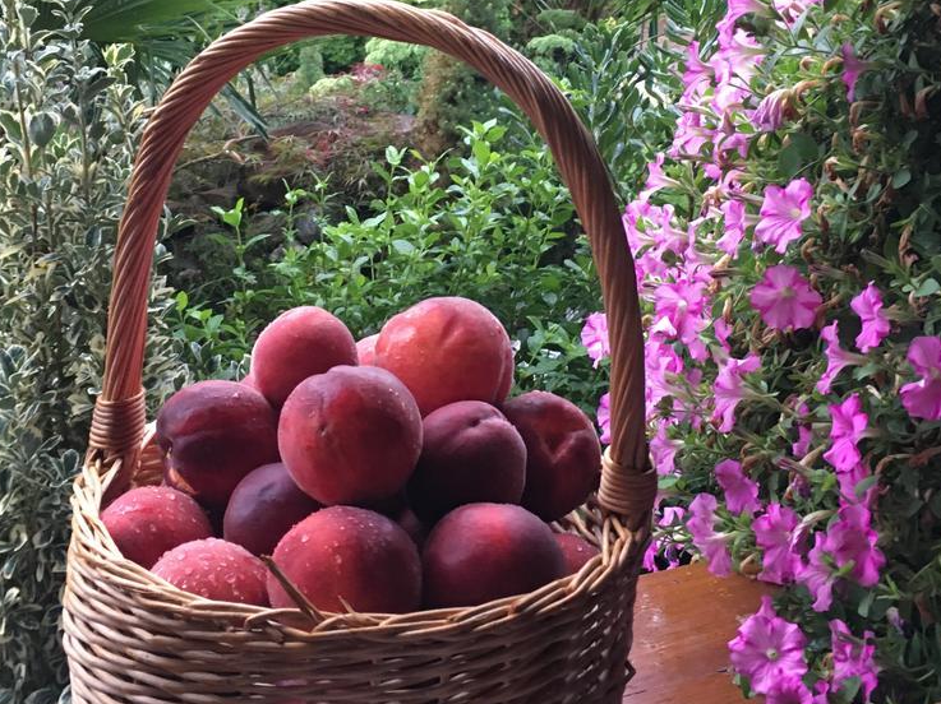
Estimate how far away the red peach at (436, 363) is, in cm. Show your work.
Opposite edges: (374, 358), (513, 358)
True span ≈ 10.4 cm
Apparent span = 513 − 374 = 139 px
Focal length ≈ 1150 px
Depth = focal length × true span ÷ apparent span = 1150 × 10.4 ÷ 139 = 86.0 cm
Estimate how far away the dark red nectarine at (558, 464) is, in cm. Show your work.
Opposite edges: (551, 393), (551, 521)
True span ≈ 9.3 cm
Apparent span = 521 − 393 = 128 px
Depth = focal length × true span ÷ apparent span = 1150 × 9.3 ÷ 128 = 83.6 cm
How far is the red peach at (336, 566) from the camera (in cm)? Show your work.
Opposite edges: (269, 559), (420, 559)
True span ≈ 9.0 cm
Apparent span = 420 − 269 = 151 px
Depth = focal length × true span ÷ apparent span = 1150 × 9.0 ÷ 151 = 68.5 cm
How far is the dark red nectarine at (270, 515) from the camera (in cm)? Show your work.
Opposite edges: (223, 538), (290, 475)
True span ≈ 6.1 cm
Apparent span = √((290 − 223)² + (538 − 475)²) = 92 px
Depth = focal length × true span ÷ apparent span = 1150 × 6.1 ÷ 92 = 76.2 cm
